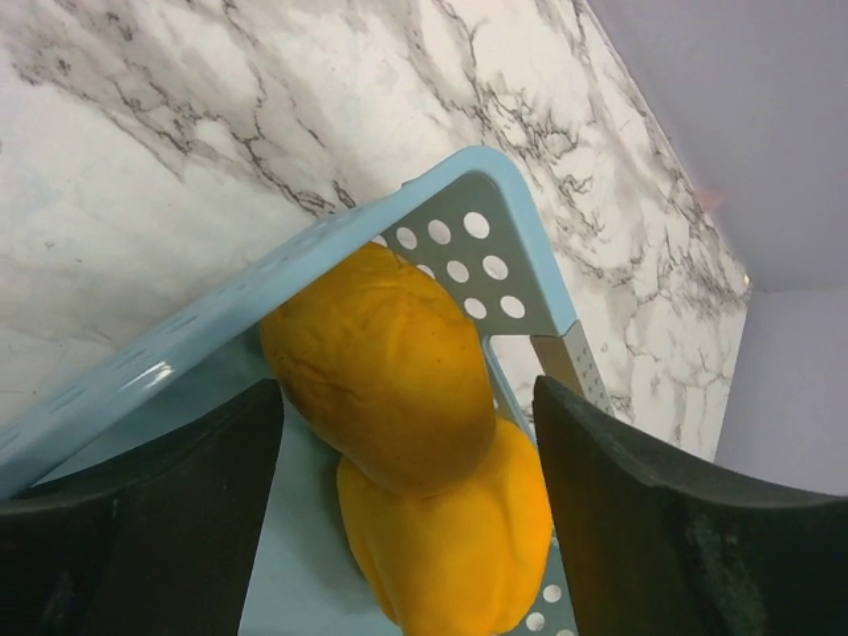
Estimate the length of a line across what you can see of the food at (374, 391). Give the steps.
Real size ≈ 5.5 cm
Edges: (318, 434), (469, 320)
Apparent size = √((469 - 318)² + (434 - 320)²) = 189 px
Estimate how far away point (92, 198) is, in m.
0.151
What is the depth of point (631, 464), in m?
0.082
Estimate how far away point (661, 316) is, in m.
0.390
